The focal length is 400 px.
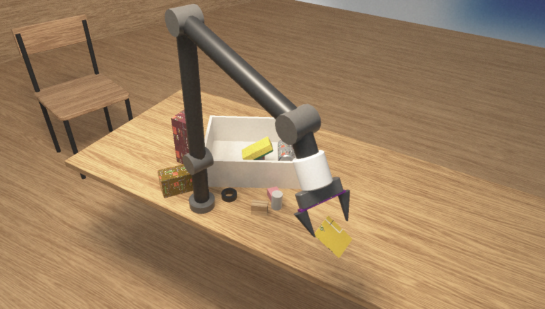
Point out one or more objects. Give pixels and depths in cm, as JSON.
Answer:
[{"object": "block", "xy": [259, 207], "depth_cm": 132.8}, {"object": "cylinder", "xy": [276, 200], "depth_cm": 134.3}, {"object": "box", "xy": [175, 181], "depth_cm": 137.6}]

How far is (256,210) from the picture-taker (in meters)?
1.336

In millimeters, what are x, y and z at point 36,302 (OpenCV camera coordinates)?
(-1080, 674, 1820)

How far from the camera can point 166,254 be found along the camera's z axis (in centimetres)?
206.2

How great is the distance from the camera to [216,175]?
4.675 feet

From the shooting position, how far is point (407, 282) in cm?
115.6

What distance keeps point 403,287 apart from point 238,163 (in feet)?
2.147

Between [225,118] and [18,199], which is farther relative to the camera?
[18,199]

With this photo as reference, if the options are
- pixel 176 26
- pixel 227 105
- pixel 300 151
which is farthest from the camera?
pixel 227 105

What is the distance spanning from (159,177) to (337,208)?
624 mm

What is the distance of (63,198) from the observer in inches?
93.03

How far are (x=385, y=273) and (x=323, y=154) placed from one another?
53.7 centimetres

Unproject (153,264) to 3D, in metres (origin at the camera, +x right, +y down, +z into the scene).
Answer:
(-0.602, 0.554, 2.011)

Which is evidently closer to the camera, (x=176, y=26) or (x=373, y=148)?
(x=176, y=26)

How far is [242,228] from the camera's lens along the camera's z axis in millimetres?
1300

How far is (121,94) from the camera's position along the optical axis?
8.072 feet

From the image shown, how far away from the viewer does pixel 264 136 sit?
167.4 cm

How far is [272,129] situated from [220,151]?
23.3cm
